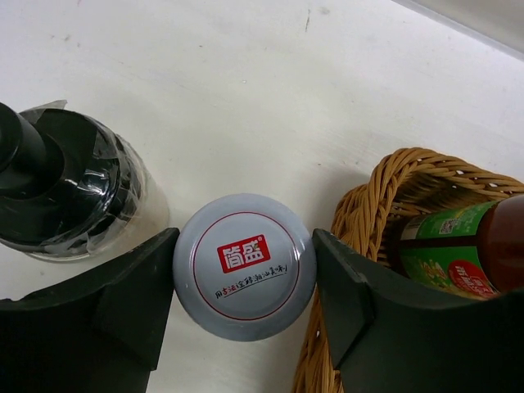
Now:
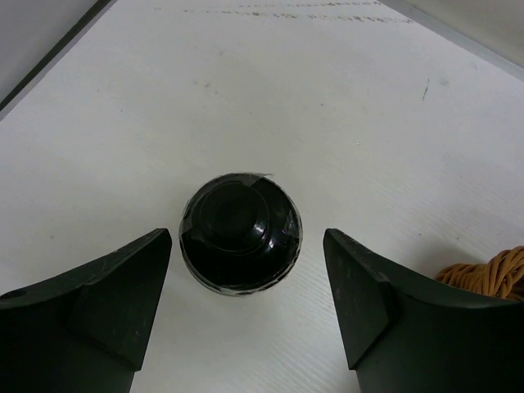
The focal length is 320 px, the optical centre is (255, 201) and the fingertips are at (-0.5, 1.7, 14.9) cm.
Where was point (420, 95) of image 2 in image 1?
[302, 26]
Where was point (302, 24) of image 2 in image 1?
out of view
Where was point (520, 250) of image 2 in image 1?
[400, 154]
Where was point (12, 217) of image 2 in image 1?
out of view
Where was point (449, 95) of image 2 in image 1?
[332, 23]
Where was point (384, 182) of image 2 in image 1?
[277, 117]
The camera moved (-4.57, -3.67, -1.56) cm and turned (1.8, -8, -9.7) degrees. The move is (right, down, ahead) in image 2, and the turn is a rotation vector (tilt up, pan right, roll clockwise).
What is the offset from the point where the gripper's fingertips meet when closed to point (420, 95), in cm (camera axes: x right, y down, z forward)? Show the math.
Same point in image 1: (302, 26)
Lens distortion: small
With the camera's turn undone = (302, 26) rotated by (-1.8, 8, 9.7) degrees = (377, 47)
Parallax in y = 47 − 95 = -48 px
Pixels from centre = 47 − 201 = -154 px
Depth = (focal length × move down − pixels from centre × move ahead) / parallax = (320 × (-3.67) − (-154) × (-1.56)) / (-48) = (-1174.4 − 240.24) / (-48) = -1414.64 / (-48) = 29.5 cm
Right of the camera ≈ 15.4 cm
Down from the camera ≈ -9.8 cm
From the fingertips = (right, down, depth) − fingertips = (15.4, -9.8, 29.5) − (-0.5, 1.7, 14.9) = (15.9, -11.5, 14.6) cm
Between the fingers? no
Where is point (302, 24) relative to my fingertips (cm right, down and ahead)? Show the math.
Same point in image 1: out of view, so can't triangulate
Depth ≈ 30.5 cm
Right of the camera = (x − centre x) × depth / focal length = (302 − 255) × 30.5 / 320 = 4.5 cm
Down from the camera = (y − centre y) × depth / focal length = (24 − 201) × 30.5 / 320 = -16.9 cm
From the fingertips = (right, down, depth) − fingertips = (4.5, -16.9, 30.5) − (-0.5, 1.7, 14.9) = (5.0, -18.6, 15.6) cm
Between the fingers? no
